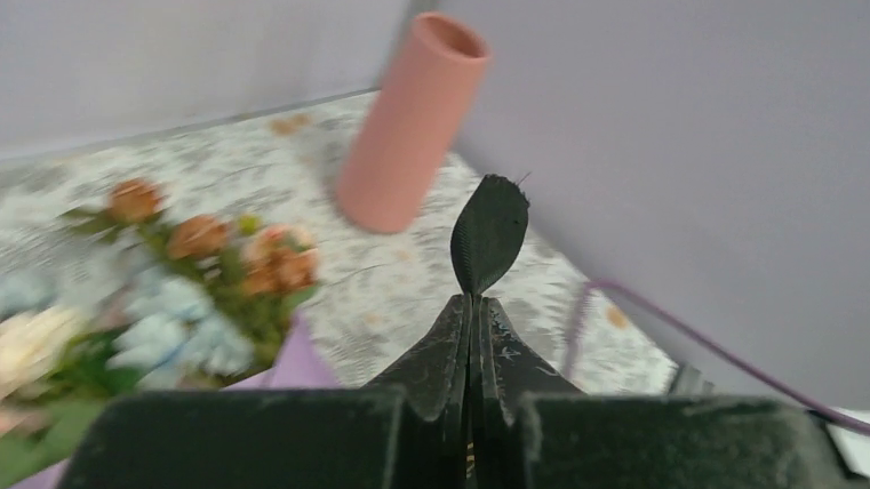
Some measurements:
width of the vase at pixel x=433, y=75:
4.0 inches
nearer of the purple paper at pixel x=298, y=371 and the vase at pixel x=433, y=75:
The purple paper
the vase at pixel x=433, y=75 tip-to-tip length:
11.1 inches
